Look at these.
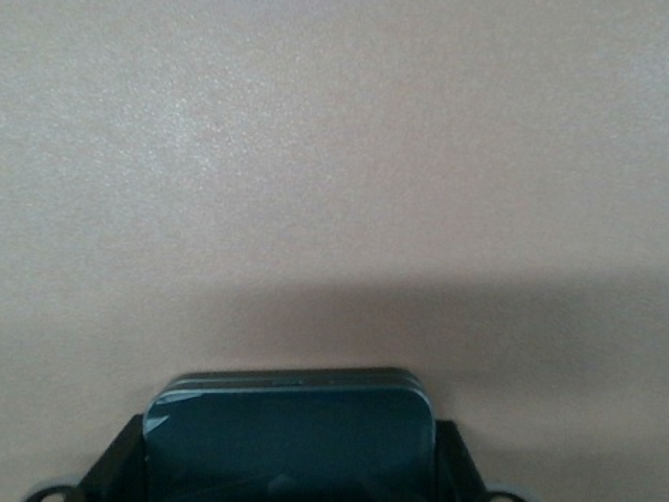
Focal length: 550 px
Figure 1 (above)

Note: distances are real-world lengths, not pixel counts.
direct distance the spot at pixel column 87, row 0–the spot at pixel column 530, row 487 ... 179 millimetres
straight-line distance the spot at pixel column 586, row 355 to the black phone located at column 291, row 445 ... 82 millimetres
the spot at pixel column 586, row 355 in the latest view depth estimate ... 148 millimetres
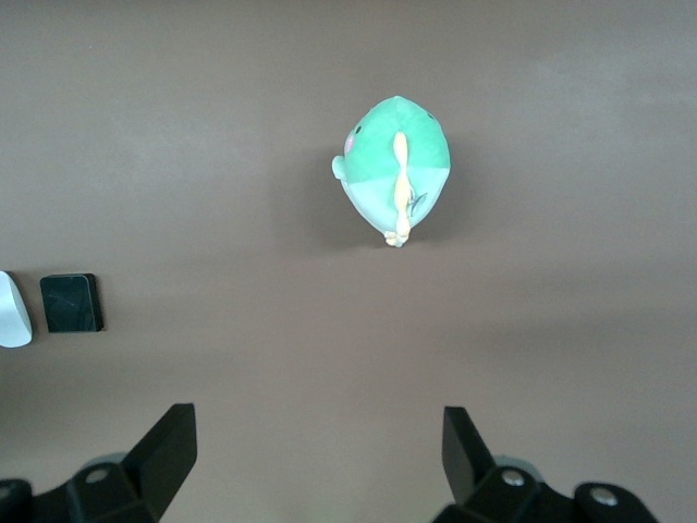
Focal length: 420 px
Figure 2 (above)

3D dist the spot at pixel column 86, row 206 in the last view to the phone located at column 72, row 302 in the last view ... 137 millimetres
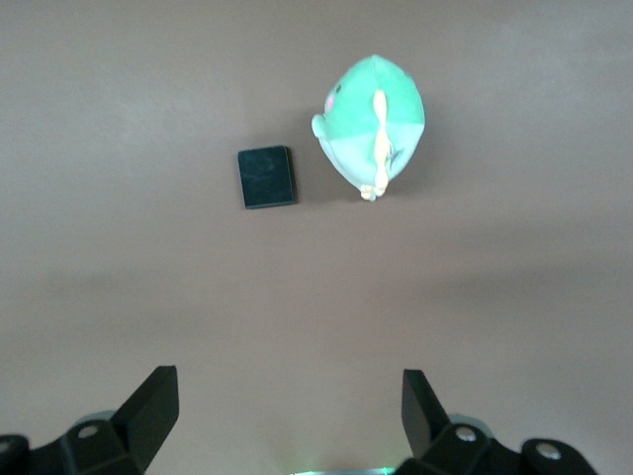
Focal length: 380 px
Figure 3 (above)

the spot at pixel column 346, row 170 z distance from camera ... 421 millimetres
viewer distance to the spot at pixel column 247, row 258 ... 588 millimetres
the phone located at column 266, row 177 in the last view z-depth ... 547 millimetres
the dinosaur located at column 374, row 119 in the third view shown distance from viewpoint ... 364 millimetres
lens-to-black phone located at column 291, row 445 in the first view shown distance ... 133 millimetres
